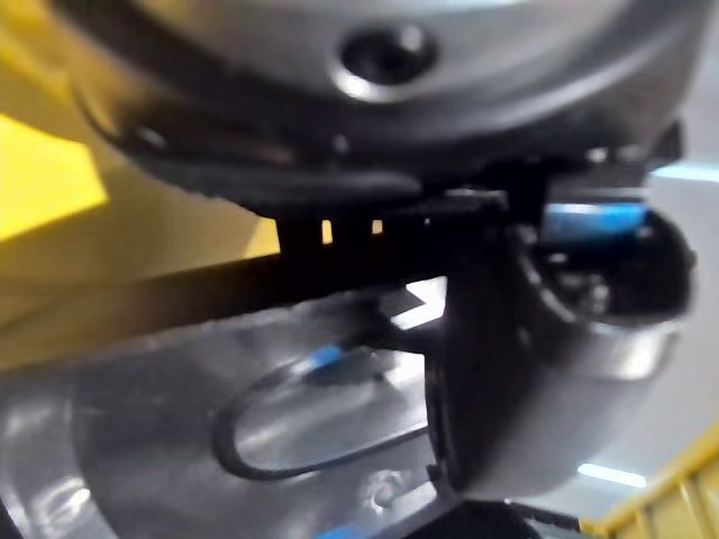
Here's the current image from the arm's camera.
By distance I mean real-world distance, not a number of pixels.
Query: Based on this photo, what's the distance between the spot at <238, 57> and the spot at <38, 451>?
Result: roughly 10.1 cm
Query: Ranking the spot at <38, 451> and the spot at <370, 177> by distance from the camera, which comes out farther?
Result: The spot at <38, 451>, by depth.
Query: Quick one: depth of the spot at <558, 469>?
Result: Around 6.5 cm.
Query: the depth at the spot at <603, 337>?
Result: 4.5 cm from the camera.
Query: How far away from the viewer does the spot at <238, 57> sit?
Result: It's about 4.3 cm away.
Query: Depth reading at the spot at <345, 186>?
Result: 5.8 cm from the camera.
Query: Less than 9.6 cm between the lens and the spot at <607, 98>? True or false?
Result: true
